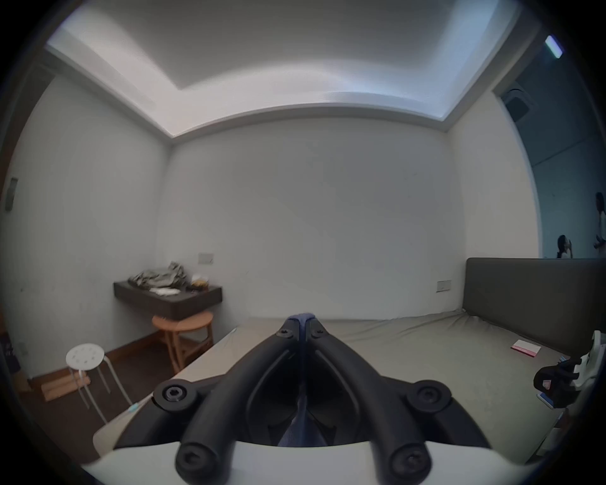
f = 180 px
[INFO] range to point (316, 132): 147 centimetres.
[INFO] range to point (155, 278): 115 centimetres.
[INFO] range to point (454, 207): 129 centimetres.
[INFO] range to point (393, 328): 113 centimetres.
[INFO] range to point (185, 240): 156 centimetres.
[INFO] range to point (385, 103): 130 centimetres.
